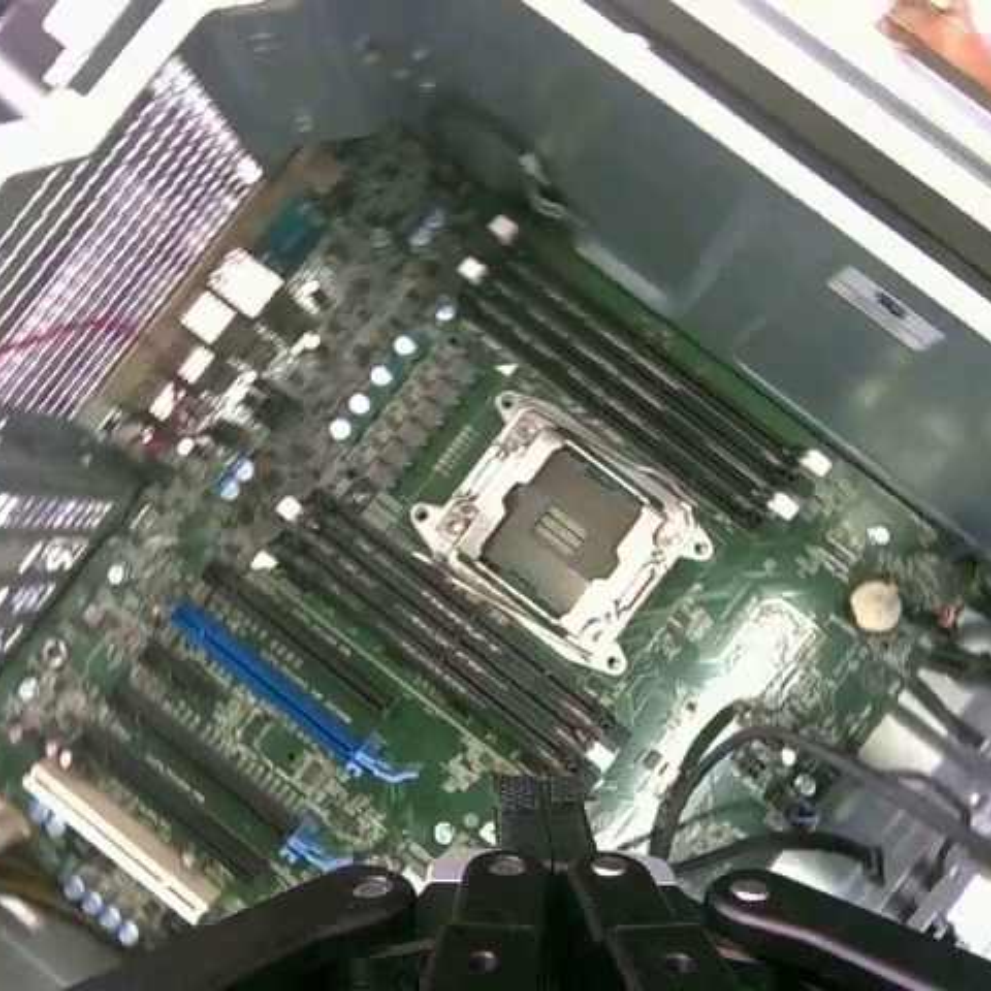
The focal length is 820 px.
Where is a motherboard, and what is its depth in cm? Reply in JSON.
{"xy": [463, 527], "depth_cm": 31.4}
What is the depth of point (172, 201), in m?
0.256
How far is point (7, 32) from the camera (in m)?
0.312
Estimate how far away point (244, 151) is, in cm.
27.2
